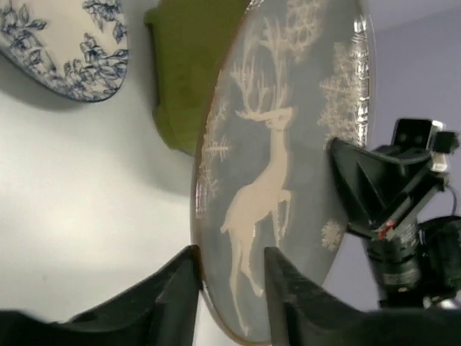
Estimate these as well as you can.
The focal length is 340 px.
Should the hand be moved left or right to match up with the plate @ (69,44)?
left
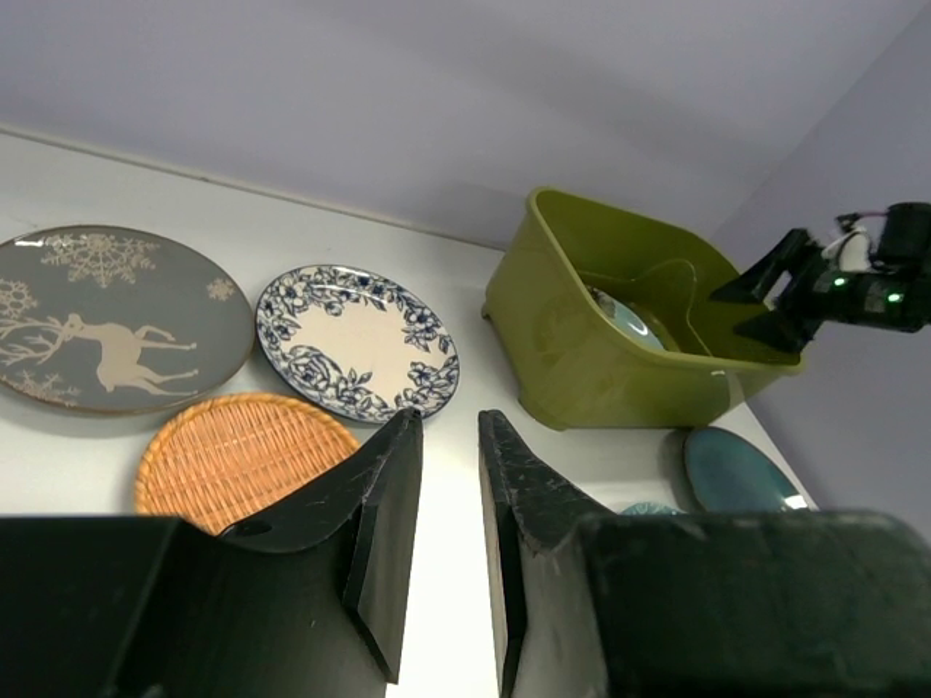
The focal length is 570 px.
Should the hand be moved left or right to match up with the orange woven plate @ (234,454)?
left
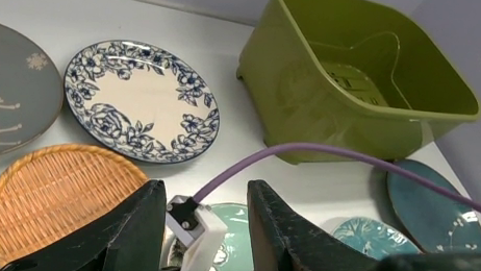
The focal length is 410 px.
Should the hand be moved left or right to match up with the olive-green plastic bin @ (336,95)?
right
